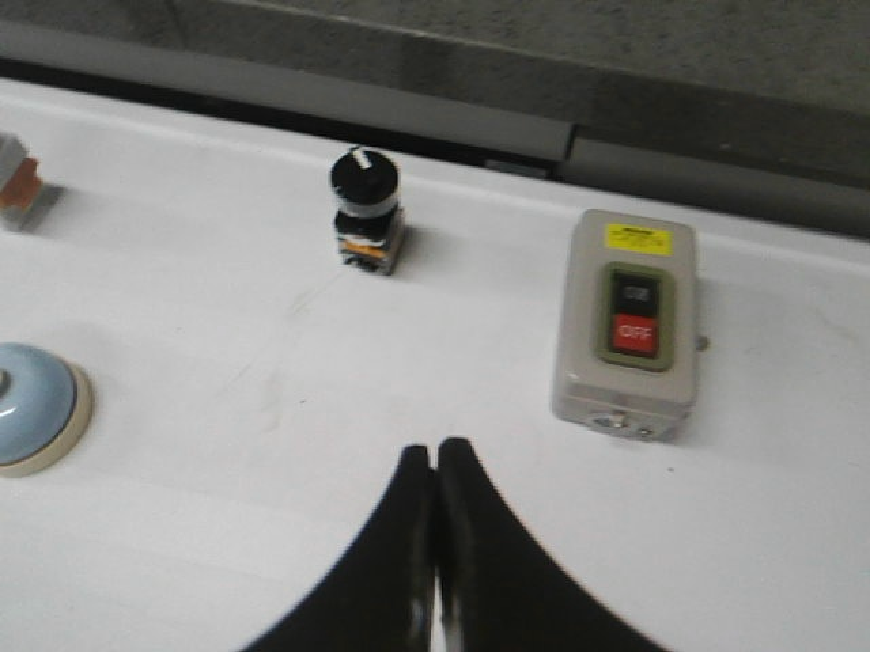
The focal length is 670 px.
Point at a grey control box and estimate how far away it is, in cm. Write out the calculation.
Location: (627, 356)
Edge pixels: (561, 316), (696, 334)
Apparent size = √((696 − 561)² + (334 − 316)²) = 136 px
True size ≈ 6.0 cm
Depth = focal length × true size ÷ apparent size = 670 × 6.0 ÷ 136 = 29.6 cm
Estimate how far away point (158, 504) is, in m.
0.311
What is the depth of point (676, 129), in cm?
34.3
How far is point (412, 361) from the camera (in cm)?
34.9
